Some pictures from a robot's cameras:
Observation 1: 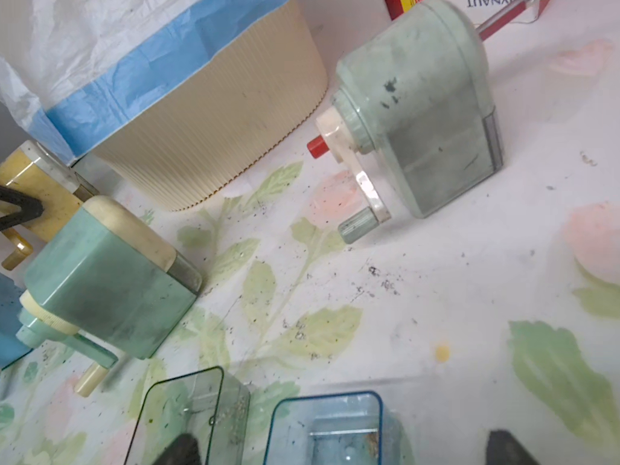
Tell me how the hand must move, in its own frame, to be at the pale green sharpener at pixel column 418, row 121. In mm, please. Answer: right: 33, up: 41, forward: 122
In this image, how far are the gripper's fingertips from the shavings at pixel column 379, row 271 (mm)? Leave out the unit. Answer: 130
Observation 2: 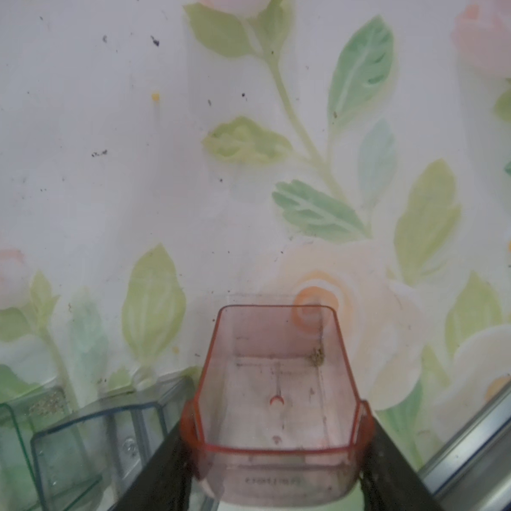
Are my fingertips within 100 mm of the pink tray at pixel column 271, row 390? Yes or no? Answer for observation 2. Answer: Yes
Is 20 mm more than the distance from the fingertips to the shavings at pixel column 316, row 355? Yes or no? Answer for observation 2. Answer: No
